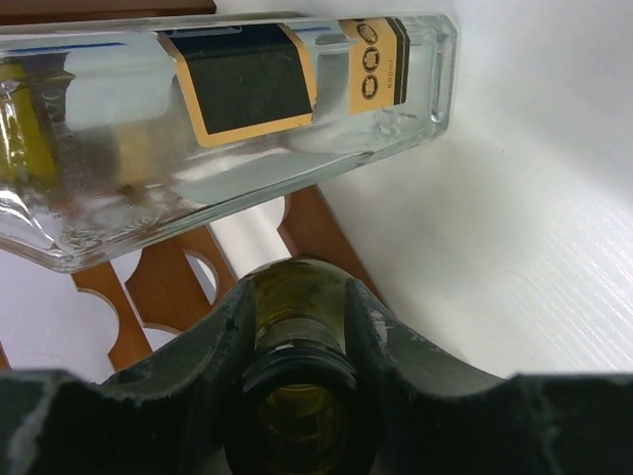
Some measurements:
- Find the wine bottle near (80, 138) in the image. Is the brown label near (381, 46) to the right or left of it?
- right
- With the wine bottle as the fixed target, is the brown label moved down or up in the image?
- down
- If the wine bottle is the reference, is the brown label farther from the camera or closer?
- farther
